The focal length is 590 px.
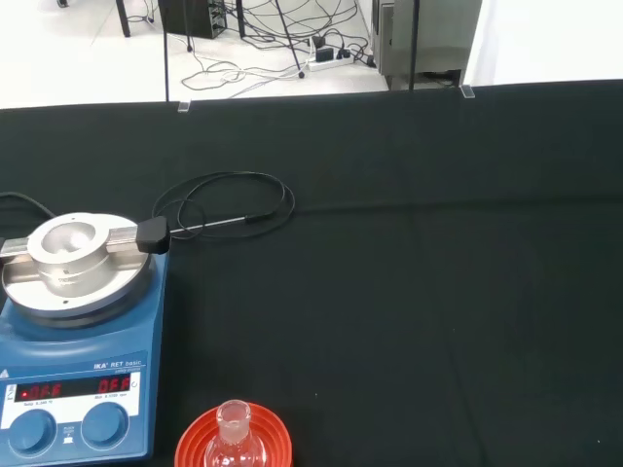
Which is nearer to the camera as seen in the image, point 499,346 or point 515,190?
point 499,346

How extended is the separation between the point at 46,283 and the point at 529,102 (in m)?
0.798

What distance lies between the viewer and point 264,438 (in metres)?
0.502

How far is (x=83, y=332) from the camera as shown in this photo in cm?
56.8

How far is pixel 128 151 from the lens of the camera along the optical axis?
2.996 ft

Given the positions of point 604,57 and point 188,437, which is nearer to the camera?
point 188,437

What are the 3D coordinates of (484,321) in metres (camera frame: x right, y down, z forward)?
(0.183, 0.094, 0.643)

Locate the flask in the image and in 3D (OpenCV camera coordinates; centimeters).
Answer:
(234,439), at (-6.2, 15.8, 46.1)

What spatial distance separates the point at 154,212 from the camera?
0.798 meters

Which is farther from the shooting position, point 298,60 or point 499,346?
point 298,60

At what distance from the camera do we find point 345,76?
2660 mm

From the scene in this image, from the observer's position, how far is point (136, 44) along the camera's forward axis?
114.34 inches

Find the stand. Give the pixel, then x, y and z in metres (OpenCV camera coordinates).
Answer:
(195, 449), at (-0.098, 0.177, 0.492)

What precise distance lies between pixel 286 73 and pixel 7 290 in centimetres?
226.9

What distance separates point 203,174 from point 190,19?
2309 mm

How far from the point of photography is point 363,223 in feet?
2.539

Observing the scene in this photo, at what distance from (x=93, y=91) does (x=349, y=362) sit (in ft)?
7.500

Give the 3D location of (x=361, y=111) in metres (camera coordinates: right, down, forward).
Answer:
(0.079, -0.206, 0.995)

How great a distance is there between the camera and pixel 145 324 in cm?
57.6
